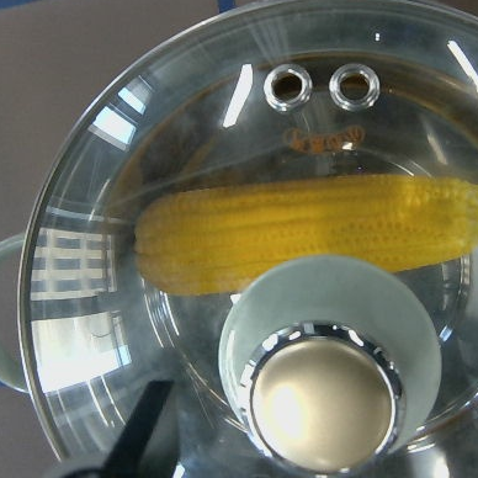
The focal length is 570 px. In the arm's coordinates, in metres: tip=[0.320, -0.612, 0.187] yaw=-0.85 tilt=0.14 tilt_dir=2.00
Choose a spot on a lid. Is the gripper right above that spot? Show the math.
Lid: at (295, 95)
Going straight down, the gripper lands at: (334, 392)
Gap right in the image ~ -0.019 m
Gap up in the image ~ 0.090 m
Image right, in the arm's axes = (cos(yaw), sin(yaw)) = (cos(-0.85), sin(-0.85)) = (0.660, -0.751)
Image up, in the arm's axes = (-sin(yaw), cos(yaw)) = (0.751, 0.660)
Move = gap right * image right + gap up * image up = -0.019 * (0.660, -0.751) + 0.090 * (0.751, 0.660) = (0.055, 0.074) m
Target = tip + move = (0.320, -0.612) + (0.055, 0.074) = (0.375, -0.538) m
Length of the move = sqrt(0.055**2 + 0.074**2) = 0.092 m
Lined up (within 0.02 m)? 0.092 >= 0.02, so no
